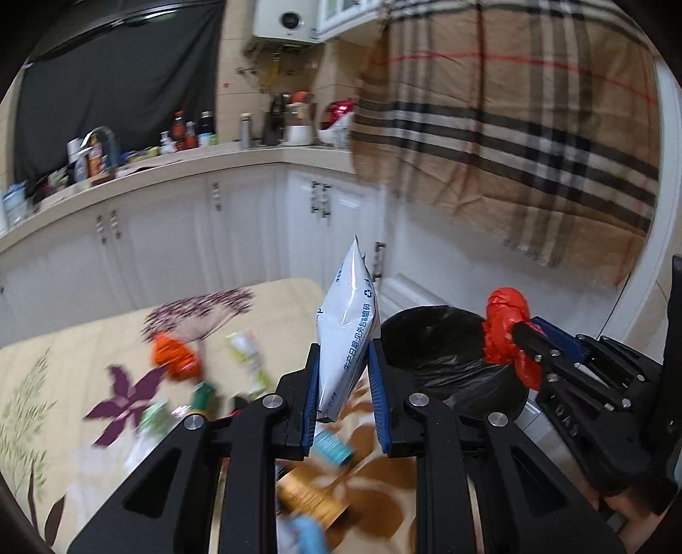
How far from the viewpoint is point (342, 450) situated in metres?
0.162

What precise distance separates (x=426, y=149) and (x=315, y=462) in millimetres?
494

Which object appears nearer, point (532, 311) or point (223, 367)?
point (223, 367)

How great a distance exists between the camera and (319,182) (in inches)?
32.85

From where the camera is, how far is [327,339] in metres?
0.112

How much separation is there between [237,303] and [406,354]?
0.316 m

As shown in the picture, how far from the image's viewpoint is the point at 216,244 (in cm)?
100.1

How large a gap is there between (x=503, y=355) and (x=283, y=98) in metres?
1.501

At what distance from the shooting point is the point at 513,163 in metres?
0.298

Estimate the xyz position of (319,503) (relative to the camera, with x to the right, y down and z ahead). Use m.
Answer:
(-0.017, 0.140, 0.125)

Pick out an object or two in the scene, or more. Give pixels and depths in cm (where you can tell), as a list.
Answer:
- plaid cloth [511,141]: 28.5 cm
- cluttered counter [127,162]
- floral-cloth table [64,366]
- red bag [504,323]: 17.0 cm
- white plastic pouch [348,323]: 11.7 cm
- black-lined trash bin [448,353]: 49.0 cm

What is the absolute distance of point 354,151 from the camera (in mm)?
508

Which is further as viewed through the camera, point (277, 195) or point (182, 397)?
point (277, 195)

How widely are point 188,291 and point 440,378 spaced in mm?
1048

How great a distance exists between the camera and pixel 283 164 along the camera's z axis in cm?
100.3

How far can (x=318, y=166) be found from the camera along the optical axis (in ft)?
2.569

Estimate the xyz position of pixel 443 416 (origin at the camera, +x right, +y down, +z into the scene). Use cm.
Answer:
(3.1, 4.0, 7.0)
